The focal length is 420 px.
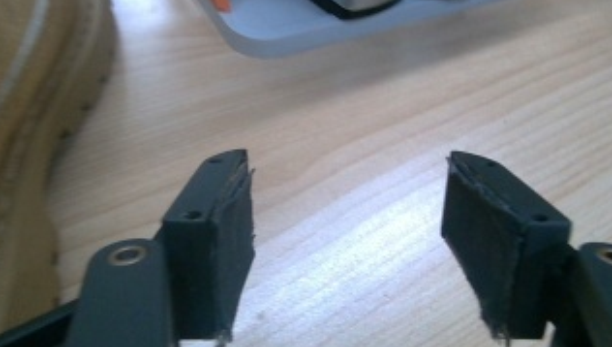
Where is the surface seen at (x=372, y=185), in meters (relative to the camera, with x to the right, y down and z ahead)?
(0.030, 0.005, 0.190)

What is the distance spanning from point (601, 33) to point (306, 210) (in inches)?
10.07

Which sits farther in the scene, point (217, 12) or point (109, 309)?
point (217, 12)

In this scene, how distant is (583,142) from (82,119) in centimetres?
25.2

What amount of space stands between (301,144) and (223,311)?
124 millimetres

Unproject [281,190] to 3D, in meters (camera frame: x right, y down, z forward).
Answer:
(-0.010, 0.008, 0.183)

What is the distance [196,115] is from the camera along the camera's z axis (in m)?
0.20

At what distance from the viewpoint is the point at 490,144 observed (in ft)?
0.70

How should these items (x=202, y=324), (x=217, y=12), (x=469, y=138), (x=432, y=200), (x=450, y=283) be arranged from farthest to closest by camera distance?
(x=217, y=12) → (x=469, y=138) → (x=432, y=200) → (x=450, y=283) → (x=202, y=324)

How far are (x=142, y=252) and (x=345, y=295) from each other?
0.10 metres

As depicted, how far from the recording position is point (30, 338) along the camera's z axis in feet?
0.22

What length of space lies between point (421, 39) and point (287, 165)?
13.0cm

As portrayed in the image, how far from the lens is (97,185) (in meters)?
0.18

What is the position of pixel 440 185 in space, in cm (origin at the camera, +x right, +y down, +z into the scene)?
(6.3, 0.5, 19.4)

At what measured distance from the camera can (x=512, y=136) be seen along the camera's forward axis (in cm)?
21.7

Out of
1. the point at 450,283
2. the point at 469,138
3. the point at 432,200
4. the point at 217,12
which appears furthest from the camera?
the point at 217,12

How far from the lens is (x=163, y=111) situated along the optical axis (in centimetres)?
20.3

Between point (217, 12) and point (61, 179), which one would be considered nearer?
point (61, 179)

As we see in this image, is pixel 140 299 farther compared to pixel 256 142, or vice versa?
pixel 256 142

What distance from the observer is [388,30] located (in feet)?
0.85

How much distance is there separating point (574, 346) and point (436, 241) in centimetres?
10.6

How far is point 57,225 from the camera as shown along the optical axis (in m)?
0.16

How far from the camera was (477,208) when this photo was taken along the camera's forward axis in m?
0.09
